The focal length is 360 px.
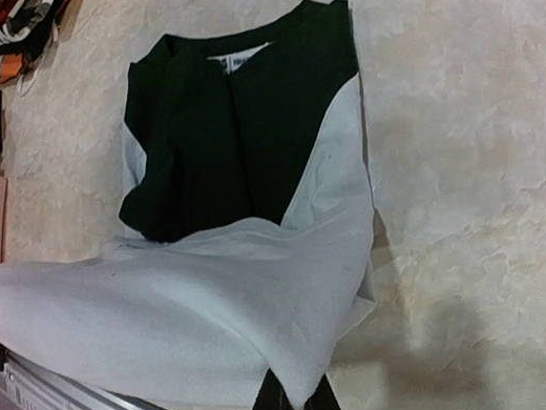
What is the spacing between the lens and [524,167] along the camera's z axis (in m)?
0.238

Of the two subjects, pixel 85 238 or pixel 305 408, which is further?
pixel 85 238

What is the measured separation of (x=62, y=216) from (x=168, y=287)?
0.359m

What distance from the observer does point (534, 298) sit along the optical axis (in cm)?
22.5

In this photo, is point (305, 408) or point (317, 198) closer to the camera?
point (305, 408)

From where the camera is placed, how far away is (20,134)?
1.498 feet

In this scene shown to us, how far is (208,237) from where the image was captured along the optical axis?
29.0 centimetres

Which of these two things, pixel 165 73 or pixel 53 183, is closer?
pixel 165 73

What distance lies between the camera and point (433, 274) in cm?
25.7

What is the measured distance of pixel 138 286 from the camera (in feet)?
0.417

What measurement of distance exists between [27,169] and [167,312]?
462 mm

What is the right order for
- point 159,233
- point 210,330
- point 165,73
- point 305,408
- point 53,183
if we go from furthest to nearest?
point 53,183 > point 165,73 > point 159,233 > point 210,330 > point 305,408

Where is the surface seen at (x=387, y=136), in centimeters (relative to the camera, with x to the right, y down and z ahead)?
(9.4, -5.6, 27.9)

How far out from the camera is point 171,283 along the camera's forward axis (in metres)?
0.121

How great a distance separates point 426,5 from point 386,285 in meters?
0.254

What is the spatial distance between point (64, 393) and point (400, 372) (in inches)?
16.39

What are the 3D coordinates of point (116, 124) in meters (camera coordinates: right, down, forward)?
(-0.181, -0.091, 0.380)

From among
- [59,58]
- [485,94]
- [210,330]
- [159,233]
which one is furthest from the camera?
[59,58]

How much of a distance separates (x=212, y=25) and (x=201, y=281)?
322mm

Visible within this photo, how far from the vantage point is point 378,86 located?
0.936 ft

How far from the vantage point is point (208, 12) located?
1.160 ft

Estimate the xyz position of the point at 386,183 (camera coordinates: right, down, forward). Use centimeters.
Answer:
(9.1, -1.7, 27.6)

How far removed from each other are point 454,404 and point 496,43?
0.312 meters
